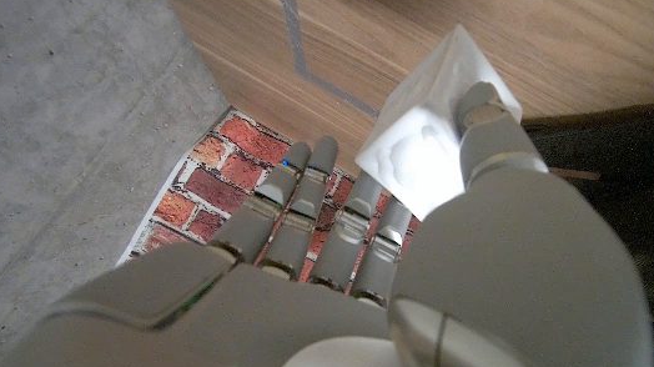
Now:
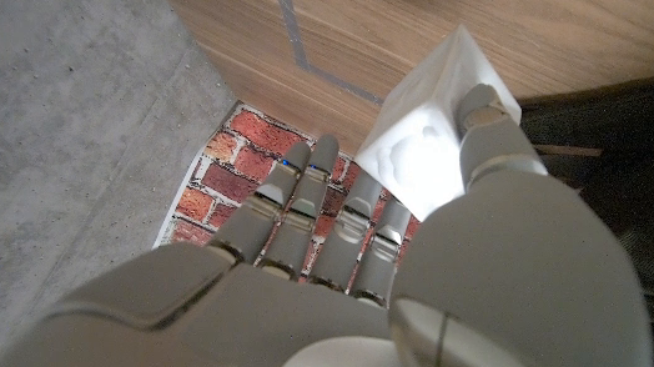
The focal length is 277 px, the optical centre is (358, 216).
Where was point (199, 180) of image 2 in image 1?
[182, 184]
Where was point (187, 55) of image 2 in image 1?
[181, 54]
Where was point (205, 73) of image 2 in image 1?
[198, 74]
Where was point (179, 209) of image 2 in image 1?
[157, 213]
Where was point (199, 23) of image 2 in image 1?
[196, 22]
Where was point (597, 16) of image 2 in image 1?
[607, 38]
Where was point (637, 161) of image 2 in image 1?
[638, 187]
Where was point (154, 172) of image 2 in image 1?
[133, 172]
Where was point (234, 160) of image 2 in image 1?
[221, 166]
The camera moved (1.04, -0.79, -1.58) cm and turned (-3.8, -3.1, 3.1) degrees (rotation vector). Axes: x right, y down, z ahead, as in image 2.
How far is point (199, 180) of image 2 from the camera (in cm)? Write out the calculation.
Match in image 1: (182, 184)
Lens distortion: small
With the camera's turn undone = (182, 184) rotated by (3.8, 3.1, -3.1) degrees = (199, 176)
Disparity in y = 176 - 180 = -4 px, too small to triangulate
Estimated depth ≈ 62.1 cm
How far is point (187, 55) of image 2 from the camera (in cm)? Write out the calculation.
Match in image 1: (181, 54)
Lens distortion: small, but non-square pixels can throw off triangulation
Estimated depth ≈ 48.2 cm
